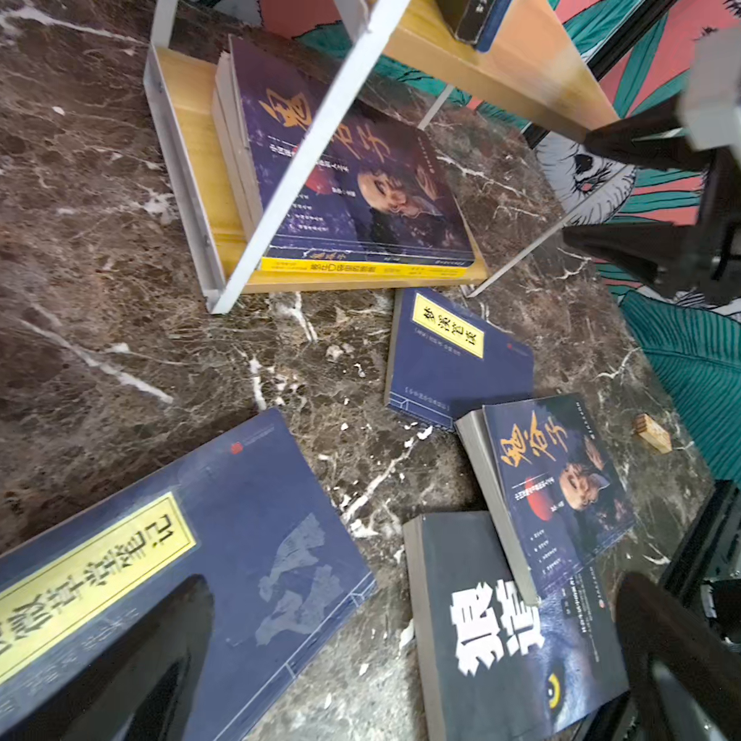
To close the sideways distance to the portrait book seen at (552, 487), should the arm shift left or right as seen by the wrist camera? Answer in JSON.
=> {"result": "right"}
Suppose you tipped the photo onto its side so its top edge faced right. Which of the portrait book seen at (552, 487) or the purple book seen at (375, 209) would sit nearer the right edge? Answer in JSON.
=> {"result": "the purple book"}
If you numbered the portrait book seen at (552, 487) and the navy book seen at (25, 652) from left to right, which would get number 1: the navy book seen at (25, 652) or the portrait book seen at (552, 487)? Answer in JSON.
=> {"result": "the navy book"}
The navy book seen at (25, 652) would end up on which side, right or left, if the picture were turned through 180°? Answer in JSON.
=> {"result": "right"}
If two balls were rolled at equal speed straight from the camera, one to the purple book seen at (375, 209) and one to the navy book seen at (25, 652), which object would be hit later, the purple book seen at (375, 209) or the navy book seen at (25, 652)? Answer in JSON.
=> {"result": "the purple book"}
If a photographer sorted just the purple book seen at (375, 209) and the navy book seen at (25, 652) into near and far layers, would the navy book seen at (25, 652) go in the foreground or the background? Answer in JSON.
=> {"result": "the foreground"}
